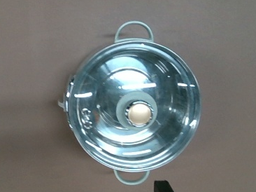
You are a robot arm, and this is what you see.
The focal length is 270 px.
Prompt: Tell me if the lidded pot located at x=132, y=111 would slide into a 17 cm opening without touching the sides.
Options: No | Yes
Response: No

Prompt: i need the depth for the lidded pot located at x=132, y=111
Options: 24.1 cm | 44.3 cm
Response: 44.3 cm

